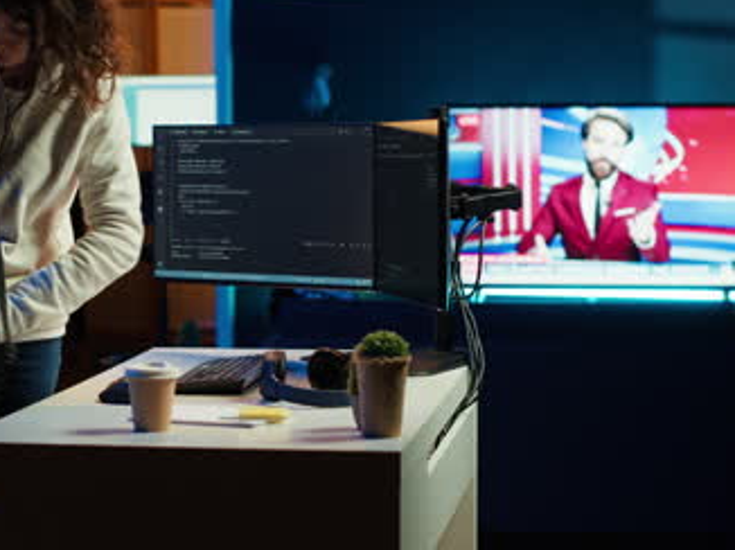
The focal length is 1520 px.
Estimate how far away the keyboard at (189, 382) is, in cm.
256.6
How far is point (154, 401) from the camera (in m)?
2.15
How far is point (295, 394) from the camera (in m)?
2.46
